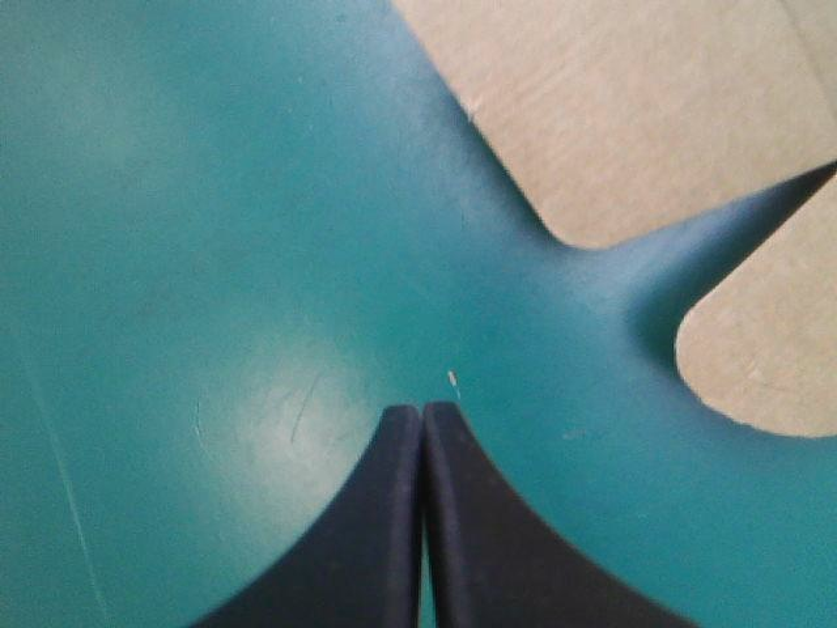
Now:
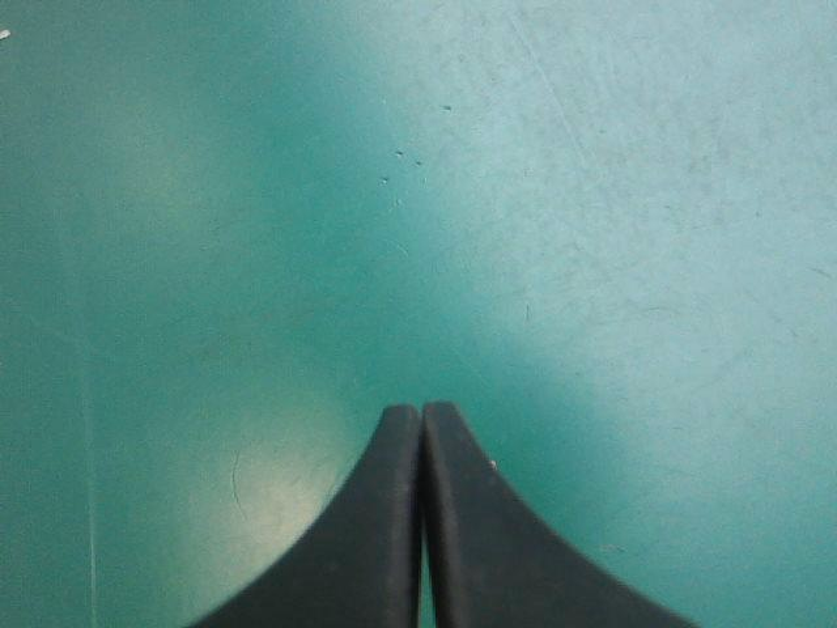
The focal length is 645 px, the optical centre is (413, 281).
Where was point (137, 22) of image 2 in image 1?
out of view
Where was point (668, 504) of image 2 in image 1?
[623, 387]
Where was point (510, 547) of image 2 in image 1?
on the gripper
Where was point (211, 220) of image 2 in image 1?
[118, 168]
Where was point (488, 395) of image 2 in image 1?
[437, 310]
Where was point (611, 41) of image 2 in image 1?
out of view
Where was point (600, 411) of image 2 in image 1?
[549, 309]
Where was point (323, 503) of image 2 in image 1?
[291, 437]
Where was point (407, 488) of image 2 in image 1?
on the gripper
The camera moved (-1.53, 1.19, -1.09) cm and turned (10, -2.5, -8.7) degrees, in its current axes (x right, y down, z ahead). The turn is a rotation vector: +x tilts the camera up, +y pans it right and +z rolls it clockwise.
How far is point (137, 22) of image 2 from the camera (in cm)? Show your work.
In image 1: out of view, so can't triangulate
Estimated depth ≈ 32.4 cm
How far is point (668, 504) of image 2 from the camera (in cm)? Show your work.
In image 1: (623, 387)
Lens distortion: small
With the camera's turn undone = (623, 387) rotated by (-10, 2.5, 8.7) degrees = (637, 545)
Disparity in y = 545 − 504 = 41 px
Pixels from centre = 545 − 281 = 264 px
Depth = (focal length × move down − pixels from centre × move ahead) ÷ disparity = (645 × 1.19 − 264 × (-1.09)) ÷ 41 = (767.55 − (-287.76)) ÷ 41 = 1055.31 ÷ 41 = 25.7 cm
